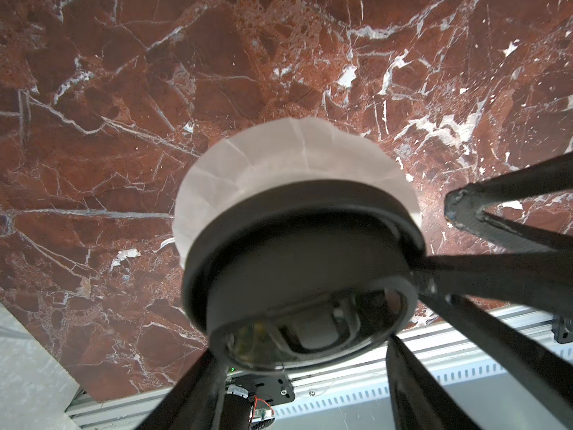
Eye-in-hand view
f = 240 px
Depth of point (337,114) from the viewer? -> Point (337,114) sits about 25.1 cm away.
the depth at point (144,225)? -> That's 31.6 cm.
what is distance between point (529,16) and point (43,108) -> Roughly 48.9 cm in a straight line.
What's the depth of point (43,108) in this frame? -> About 27.2 cm.
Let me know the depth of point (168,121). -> It's roughly 26.7 cm from the lens.
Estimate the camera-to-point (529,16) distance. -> Around 20.7 cm.
